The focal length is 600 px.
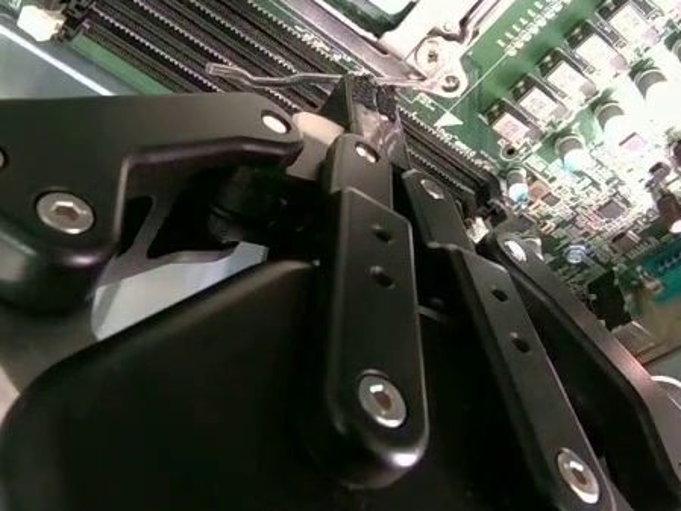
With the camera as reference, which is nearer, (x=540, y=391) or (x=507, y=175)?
(x=540, y=391)

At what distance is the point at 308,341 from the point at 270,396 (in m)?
0.010

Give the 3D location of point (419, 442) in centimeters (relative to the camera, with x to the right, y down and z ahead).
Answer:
(0.9, 2.1, 6.9)

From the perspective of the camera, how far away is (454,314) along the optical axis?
0.102 meters

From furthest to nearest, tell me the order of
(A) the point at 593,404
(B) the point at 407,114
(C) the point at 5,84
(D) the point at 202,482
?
1. (B) the point at 407,114
2. (C) the point at 5,84
3. (A) the point at 593,404
4. (D) the point at 202,482

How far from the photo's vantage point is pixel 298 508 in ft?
0.204

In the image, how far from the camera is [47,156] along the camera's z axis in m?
0.077

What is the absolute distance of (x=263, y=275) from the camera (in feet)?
0.294

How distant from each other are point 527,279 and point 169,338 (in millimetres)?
78

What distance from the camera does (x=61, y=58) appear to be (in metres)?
0.179

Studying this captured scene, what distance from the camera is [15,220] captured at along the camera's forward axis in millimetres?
67

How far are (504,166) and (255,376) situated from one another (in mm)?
152

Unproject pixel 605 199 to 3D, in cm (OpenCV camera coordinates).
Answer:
(9.1, -2.0, 21.0)

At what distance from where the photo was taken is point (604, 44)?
0.165m

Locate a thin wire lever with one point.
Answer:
(266, 81)

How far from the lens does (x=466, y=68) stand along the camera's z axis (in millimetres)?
180

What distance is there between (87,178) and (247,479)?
44mm

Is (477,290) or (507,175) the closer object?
(477,290)
